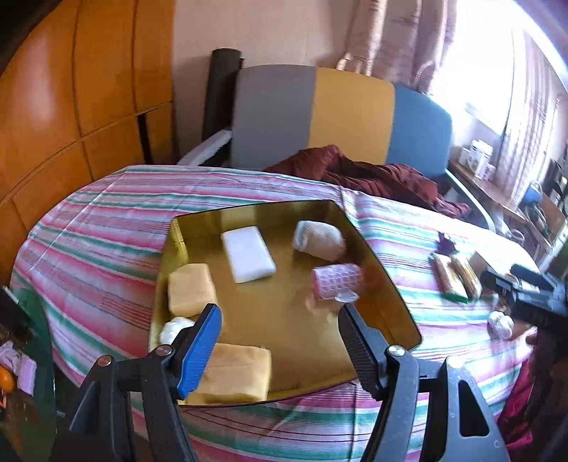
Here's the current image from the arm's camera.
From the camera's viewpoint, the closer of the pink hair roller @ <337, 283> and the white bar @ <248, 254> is the pink hair roller.
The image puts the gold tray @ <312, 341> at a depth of 10 inches.
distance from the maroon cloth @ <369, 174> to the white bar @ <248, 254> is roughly 19 inches
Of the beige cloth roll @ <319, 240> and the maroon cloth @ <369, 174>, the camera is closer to the beige cloth roll.
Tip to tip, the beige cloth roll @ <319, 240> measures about 3 inches.
